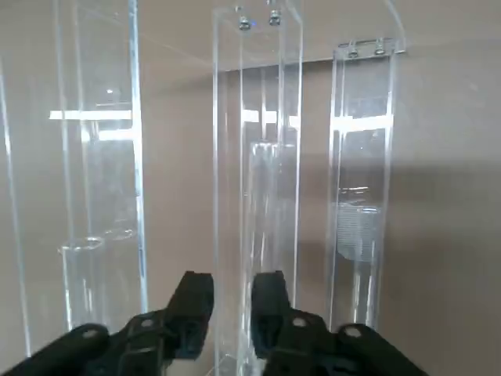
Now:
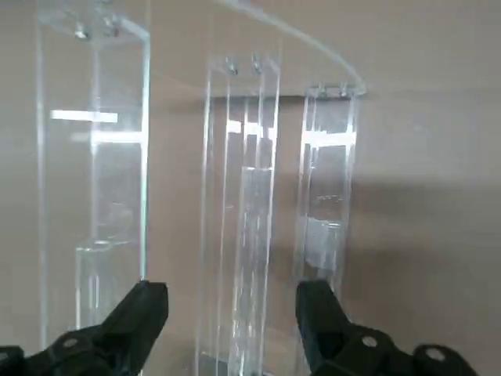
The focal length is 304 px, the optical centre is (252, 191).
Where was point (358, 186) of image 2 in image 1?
[398, 169]
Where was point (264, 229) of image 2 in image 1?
[288, 220]
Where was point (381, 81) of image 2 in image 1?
[426, 34]
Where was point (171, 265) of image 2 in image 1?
[187, 262]
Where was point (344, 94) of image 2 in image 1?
[380, 52]
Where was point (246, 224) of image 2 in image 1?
[267, 214]
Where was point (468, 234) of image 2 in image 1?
out of view
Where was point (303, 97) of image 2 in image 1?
[330, 61]
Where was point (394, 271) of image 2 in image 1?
[447, 264]
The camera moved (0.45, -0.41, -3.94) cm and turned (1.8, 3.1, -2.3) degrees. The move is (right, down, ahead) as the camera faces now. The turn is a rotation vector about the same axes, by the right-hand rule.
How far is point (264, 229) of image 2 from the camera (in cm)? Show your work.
Same point in image 1: (288, 220)
Lens distortion: small
Without the rotation = (288, 220) rotated by (-1.8, -3.1, 2.3) degrees = (270, 231)
Disparity in x = 270 − 264 = 6 px, too small to triangulate
Depth by eye ≈ 32.4 cm
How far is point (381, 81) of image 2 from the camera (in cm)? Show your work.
Same point in image 1: (426, 34)
Lens distortion: small
Without the rotation = (426, 34) rotated by (-1.8, -3.1, 2.3) degrees = (408, 57)
Disparity in x = 408 − 381 = 27 px
Pixels from centre = 408 − 252 = 156 px
Depth = (focal length × move right − pixels from centre × move ahead) ÷ disparity = (304 × 0.45 − 156 × (-3.94)) ÷ 27 = (136.8 − (-614.64)) ÷ 27 = 751.44 ÷ 27 = 27.8 cm
